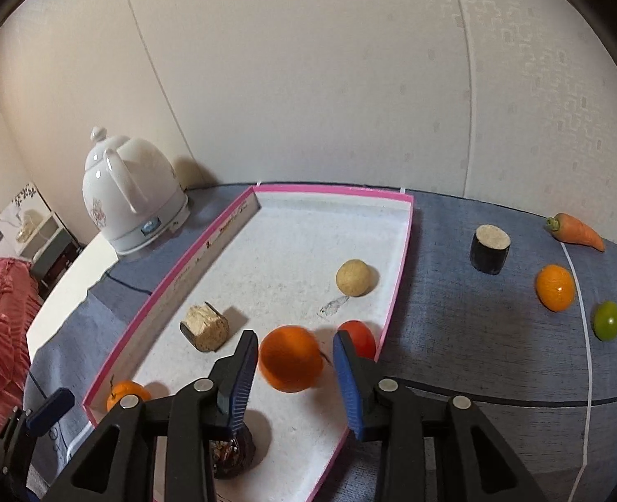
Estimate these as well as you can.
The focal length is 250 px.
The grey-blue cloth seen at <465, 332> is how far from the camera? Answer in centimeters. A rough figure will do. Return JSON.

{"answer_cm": 14}

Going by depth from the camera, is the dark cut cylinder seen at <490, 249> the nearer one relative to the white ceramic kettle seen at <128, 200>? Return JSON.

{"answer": true}

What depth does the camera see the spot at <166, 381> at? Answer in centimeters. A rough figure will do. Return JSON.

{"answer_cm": 16}

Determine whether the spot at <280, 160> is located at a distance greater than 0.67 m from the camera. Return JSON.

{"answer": false}

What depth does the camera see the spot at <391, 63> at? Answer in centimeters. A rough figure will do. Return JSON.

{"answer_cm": 18}

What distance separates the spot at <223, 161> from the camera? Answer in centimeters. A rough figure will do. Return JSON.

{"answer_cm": 35}

